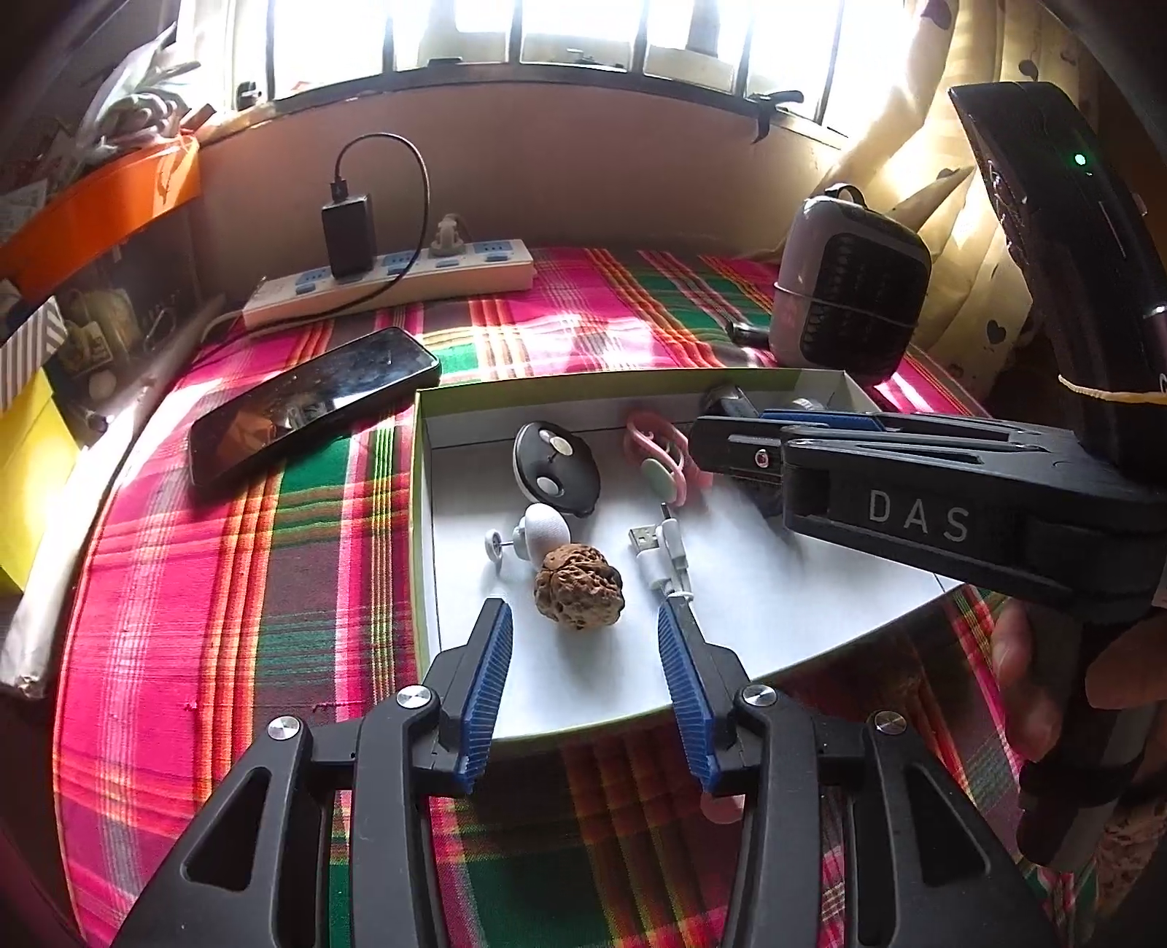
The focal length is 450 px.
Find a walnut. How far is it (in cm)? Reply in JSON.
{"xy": [577, 584], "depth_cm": 13.5}
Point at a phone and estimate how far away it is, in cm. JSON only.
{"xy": [370, 373], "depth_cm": 23.3}
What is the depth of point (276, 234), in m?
0.356
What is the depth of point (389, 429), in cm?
21.8
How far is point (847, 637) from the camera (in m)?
0.158
